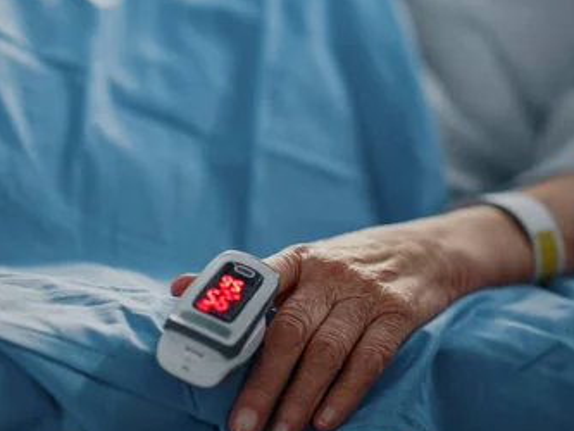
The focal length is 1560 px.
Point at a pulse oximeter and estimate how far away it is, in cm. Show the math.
Location: (218, 319)
Opposite edges: (180, 378), (259, 261)
Apparent span = sqrt((259 - 180)^2 + (378 - 261)^2) = 141 px
Actual span ≈ 5.7 cm
Distance = focal length * actual span / apparent span = 1560 * 5.7 / 141 = 63.1 cm
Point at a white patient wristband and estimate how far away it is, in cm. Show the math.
Location: (535, 230)
Opposite edges: (505, 192), (562, 271)
Apparent span = sqrt((562 - 505)^2 + (271 - 192)^2) = 97 px
Actual span ≈ 4.9 cm
Distance = focal length * actual span / apparent span = 1560 * 4.9 / 97 = 78.8 cm
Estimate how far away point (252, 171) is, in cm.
76.4
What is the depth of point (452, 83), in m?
0.88
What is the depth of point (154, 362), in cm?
63.3
